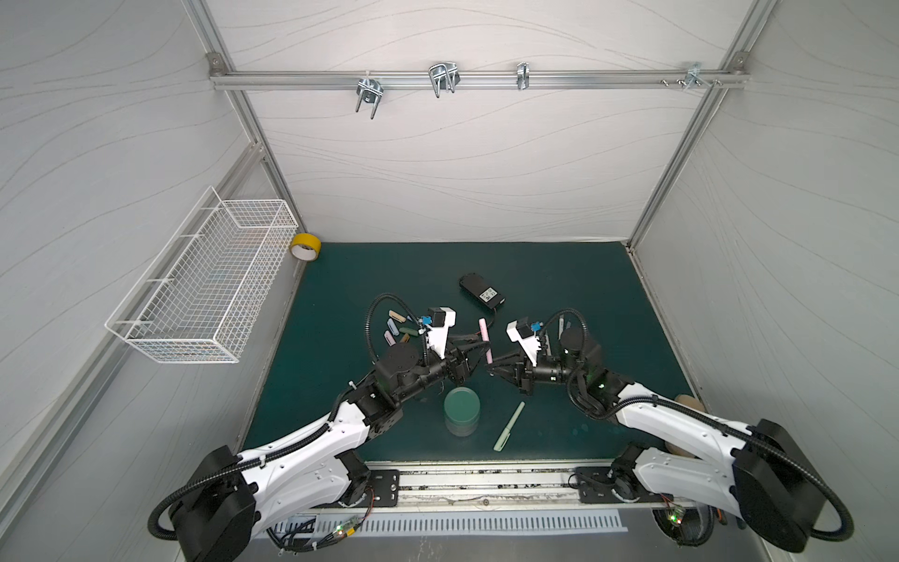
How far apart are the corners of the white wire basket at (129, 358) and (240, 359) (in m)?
0.17
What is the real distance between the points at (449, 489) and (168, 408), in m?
0.59
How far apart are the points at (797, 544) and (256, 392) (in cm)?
110.0
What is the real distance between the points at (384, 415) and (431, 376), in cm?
10.9
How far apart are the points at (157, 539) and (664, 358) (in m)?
1.11
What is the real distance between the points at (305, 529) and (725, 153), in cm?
131.8
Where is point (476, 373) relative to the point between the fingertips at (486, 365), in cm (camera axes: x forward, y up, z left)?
-7.1, 0.3, 2.5
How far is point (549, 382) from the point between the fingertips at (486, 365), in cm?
13.6
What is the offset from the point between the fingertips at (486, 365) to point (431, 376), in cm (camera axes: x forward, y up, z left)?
-10.0, 0.6, 11.1
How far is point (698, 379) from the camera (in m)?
0.97
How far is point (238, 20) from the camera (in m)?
0.76
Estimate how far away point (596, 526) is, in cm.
71.4
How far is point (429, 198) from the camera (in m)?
1.12
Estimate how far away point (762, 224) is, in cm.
75.5
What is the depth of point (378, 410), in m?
0.58
